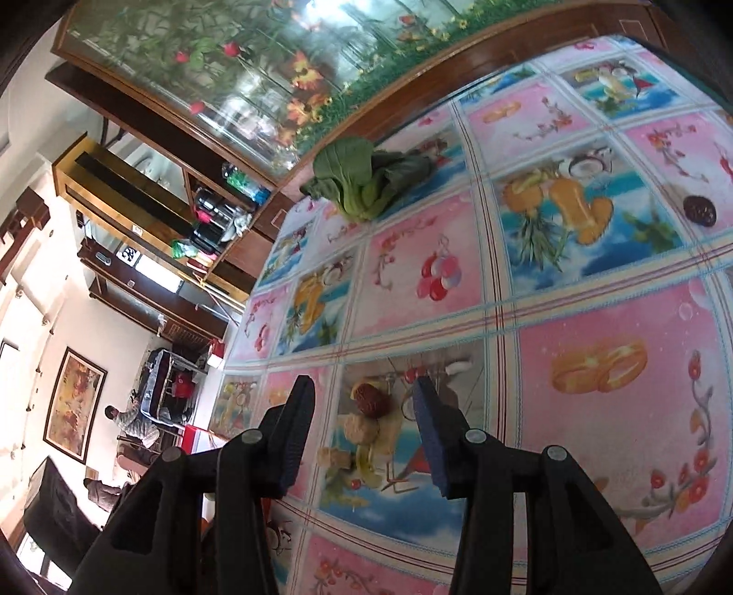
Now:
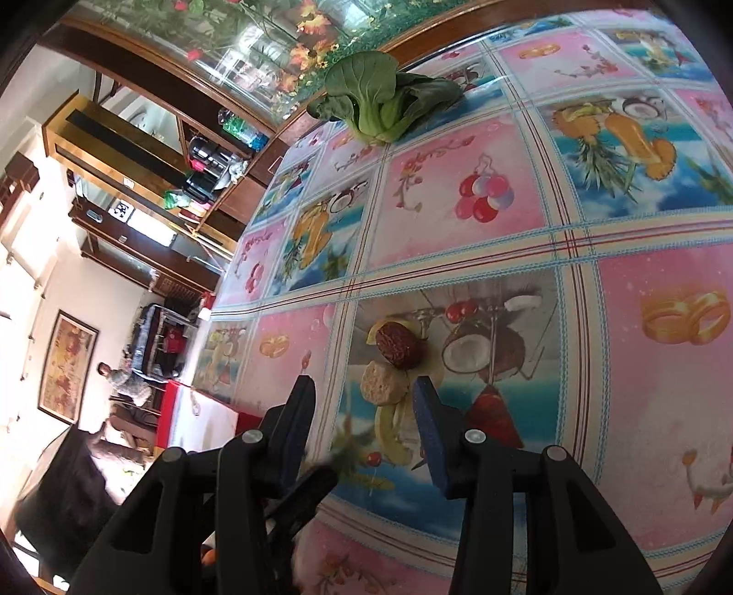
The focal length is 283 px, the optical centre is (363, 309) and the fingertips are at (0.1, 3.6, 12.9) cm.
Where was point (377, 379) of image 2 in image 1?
[355, 425]
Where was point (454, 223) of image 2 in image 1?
[415, 301]
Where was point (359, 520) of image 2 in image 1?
[345, 531]
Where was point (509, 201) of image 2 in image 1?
[457, 281]
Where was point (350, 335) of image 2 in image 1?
[338, 391]
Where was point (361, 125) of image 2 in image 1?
[346, 206]
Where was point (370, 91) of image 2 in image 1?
[351, 175]
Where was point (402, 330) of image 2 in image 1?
[372, 389]
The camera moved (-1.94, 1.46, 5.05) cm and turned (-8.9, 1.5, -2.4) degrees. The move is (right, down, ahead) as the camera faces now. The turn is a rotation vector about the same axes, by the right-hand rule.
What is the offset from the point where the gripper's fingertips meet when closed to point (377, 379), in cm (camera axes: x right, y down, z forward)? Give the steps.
Same point in image 1: (355, 425)
Lens distortion: small
With the camera's turn undone = (355, 425) rotated by (8.9, -1.5, 2.4) degrees = (344, 376)
Parallax in x = 344 − 377 = -33 px
Pixels from centre = 344 − 363 = -19 px
Depth = (focal length × move right − pixels from centre × move ahead) ÷ parallax = (283 × (-1.94) − (-19) × 5.05) ÷ (-33) = (-549.02 − (-95.95)) ÷ (-33) = -453.07 ÷ (-33) = 13.7 cm
Right of the camera = (x − centre x) × depth ÷ focal length = (377 − 363) × 13.7 ÷ 283 = 0.7 cm
Down from the camera = (y − centre y) × depth ÷ focal length = (379 − 309) × 13.7 ÷ 283 = 3.4 cm
From the fingertips = (right, down, depth) − fingertips = (0.7, 3.4, 13.7) − (0.1, 3.6, 12.9) = (0.6, -0.2, 0.8) cm
Is that point where the fingertips would close? maybe
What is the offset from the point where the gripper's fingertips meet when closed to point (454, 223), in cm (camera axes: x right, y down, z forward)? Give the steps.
Same point in image 1: (415, 301)
Lens distortion: too large to triangulate
Depth ≈ 15.4 cm
Right of the camera ≈ 5.3 cm
Down from the camera ≈ -5.0 cm
From the fingertips = (right, down, depth) − fingertips = (5.3, -5.0, 15.4) − (0.1, 3.6, 12.9) = (5.2, -8.6, 2.5) cm
Is that point where the fingertips would close? no
